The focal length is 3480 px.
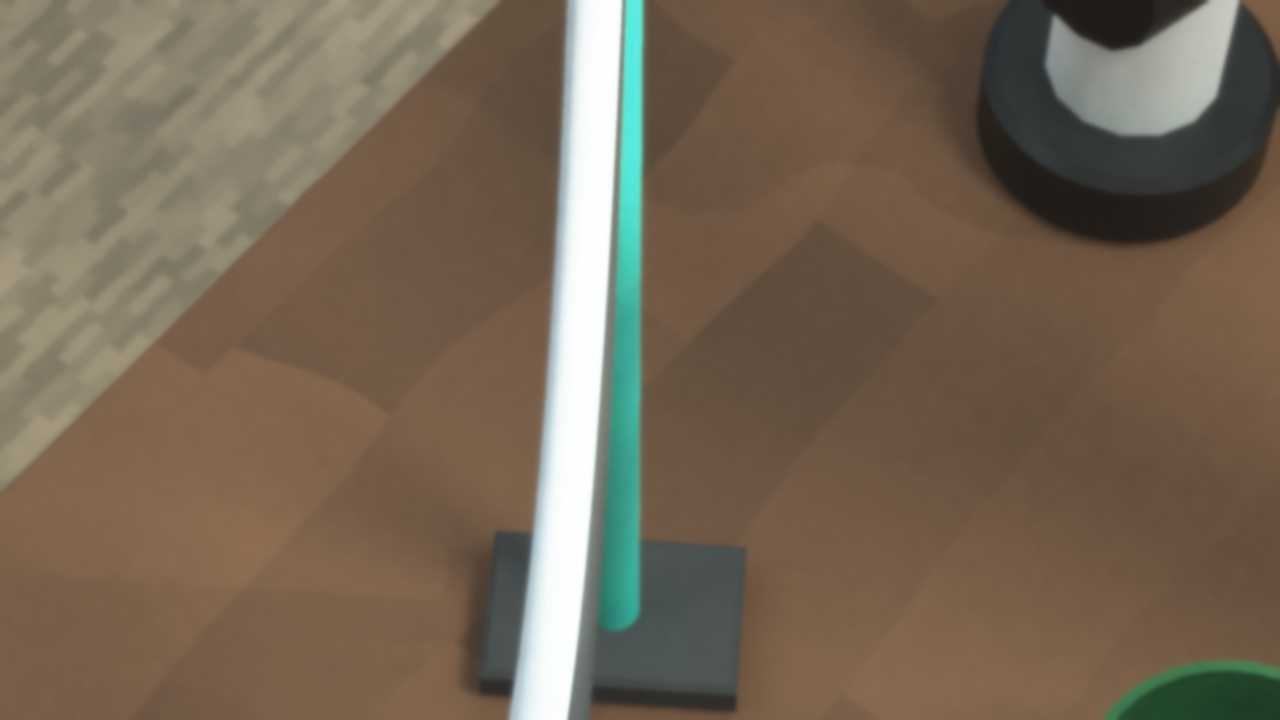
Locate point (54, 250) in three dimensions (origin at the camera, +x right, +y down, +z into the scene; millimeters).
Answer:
(-329, -61, 1957)

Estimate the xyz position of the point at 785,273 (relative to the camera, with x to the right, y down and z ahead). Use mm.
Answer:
(47, -28, 1120)

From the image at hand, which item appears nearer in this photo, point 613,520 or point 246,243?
point 613,520

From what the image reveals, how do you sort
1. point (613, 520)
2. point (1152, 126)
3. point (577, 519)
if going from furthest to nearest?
point (1152, 126) > point (613, 520) > point (577, 519)

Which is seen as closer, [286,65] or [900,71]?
[900,71]

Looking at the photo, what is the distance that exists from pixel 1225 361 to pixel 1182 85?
89 millimetres

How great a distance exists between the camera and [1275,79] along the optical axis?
3.677 ft

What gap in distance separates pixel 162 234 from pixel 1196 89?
97.6 cm

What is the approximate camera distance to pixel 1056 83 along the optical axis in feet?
3.65

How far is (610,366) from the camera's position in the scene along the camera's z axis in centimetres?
78.8

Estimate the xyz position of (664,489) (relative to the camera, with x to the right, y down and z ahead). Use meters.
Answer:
(0.008, 0.040, 1.076)

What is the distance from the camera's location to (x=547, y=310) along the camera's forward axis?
111.2 cm

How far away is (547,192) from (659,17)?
0.08 metres

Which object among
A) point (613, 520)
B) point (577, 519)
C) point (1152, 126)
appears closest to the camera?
point (577, 519)

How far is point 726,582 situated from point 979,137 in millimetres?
192

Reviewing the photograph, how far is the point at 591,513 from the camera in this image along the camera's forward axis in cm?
79.1

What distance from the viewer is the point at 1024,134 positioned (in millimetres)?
1108

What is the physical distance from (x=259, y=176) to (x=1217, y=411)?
98.4 cm

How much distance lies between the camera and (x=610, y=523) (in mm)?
979

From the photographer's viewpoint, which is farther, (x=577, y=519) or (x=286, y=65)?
(x=286, y=65)

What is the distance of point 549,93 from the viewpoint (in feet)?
3.80

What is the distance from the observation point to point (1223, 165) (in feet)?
3.62
